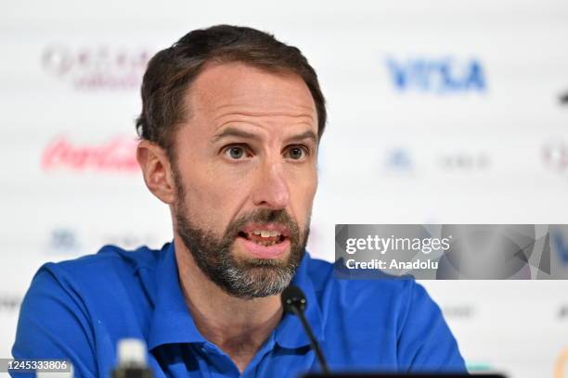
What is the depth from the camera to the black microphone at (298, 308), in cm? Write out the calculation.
Edges: (293, 284), (321, 371)
True size parallel to the image plane ~ 7.7 cm
Size in pixels = sqrt((321 - 293)**2 + (371 - 284)**2) = 91 px
Focal length ~ 6310 px
Depth = focal length * true size / size in pixels = 6310 * 7.7 / 91 = 533.9 cm
